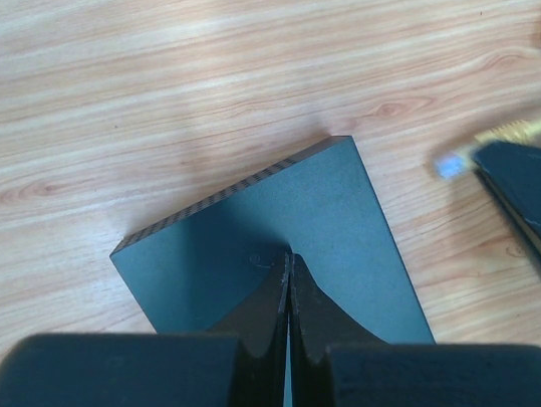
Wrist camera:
Give the 3D distance separating pixel (24,266) and pixel (505,46). Write numbers in words.
twenty-three centimetres
How far does the camera sit from pixel (505,46)? Write numbers in words.
eighteen centimetres
Distance of pixel (427,173) from the lens? Write numbers in words.
eighteen centimetres
Please report the distance between the lens and pixel (211,36). Write numbers in words.
sixteen centimetres
Does pixel (259,278) fall at a range of less than 8.4 centimetres from the camera? Reply YES or NO.
NO
